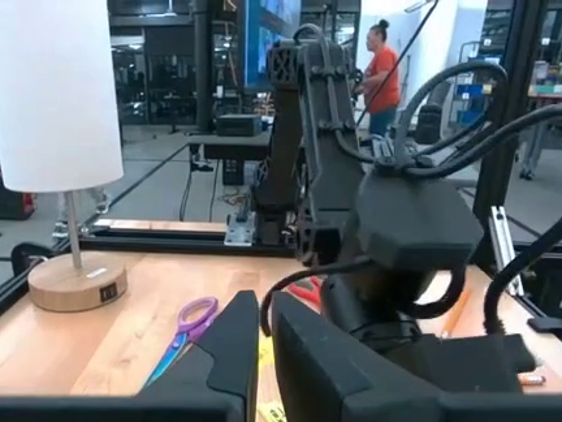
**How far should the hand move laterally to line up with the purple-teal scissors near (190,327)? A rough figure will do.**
6cm left.

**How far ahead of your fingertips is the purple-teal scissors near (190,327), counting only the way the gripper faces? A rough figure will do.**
Approximately 36cm.

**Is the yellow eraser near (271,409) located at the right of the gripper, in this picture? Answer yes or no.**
Yes.

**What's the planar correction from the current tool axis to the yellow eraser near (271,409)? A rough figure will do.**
3cm right, 23cm down.

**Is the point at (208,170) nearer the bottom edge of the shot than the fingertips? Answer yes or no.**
No.

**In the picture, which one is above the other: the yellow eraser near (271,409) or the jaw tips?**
The jaw tips.

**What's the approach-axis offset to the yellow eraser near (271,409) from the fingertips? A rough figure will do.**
Approximately 22cm.

